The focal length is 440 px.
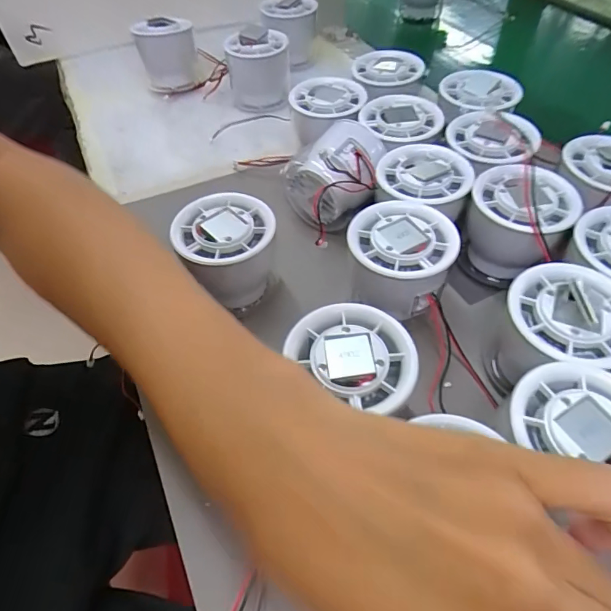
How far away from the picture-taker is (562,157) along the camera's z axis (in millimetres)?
277

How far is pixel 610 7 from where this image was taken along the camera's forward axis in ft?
1.839

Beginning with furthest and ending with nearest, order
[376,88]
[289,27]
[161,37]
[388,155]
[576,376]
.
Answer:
[289,27]
[161,37]
[376,88]
[388,155]
[576,376]

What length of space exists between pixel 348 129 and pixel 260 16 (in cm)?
25.1

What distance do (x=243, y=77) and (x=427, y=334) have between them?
298mm

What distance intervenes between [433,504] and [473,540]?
11 mm

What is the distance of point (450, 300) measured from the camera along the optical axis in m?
0.266

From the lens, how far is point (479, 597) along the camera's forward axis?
0.097 m

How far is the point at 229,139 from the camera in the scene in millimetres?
382

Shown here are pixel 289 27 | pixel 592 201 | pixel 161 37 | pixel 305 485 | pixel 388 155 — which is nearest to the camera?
pixel 305 485

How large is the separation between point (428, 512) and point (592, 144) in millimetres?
265

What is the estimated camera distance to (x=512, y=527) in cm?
10.5

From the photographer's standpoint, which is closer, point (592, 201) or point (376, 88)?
point (592, 201)

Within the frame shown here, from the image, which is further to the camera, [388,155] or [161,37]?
[161,37]

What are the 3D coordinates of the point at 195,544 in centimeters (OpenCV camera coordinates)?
(-4.9, 10.6, 19.5)

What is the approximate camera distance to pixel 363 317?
0.204 m

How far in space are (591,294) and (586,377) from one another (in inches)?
1.85

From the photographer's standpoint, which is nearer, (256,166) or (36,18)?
(256,166)

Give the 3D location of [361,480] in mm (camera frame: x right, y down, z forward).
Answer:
(15, 48, 121)

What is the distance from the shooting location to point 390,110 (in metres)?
0.305

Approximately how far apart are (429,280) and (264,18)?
1.202ft

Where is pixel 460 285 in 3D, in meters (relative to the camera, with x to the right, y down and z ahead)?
(0.095, -0.012, 0.270)

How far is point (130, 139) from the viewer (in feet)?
1.330
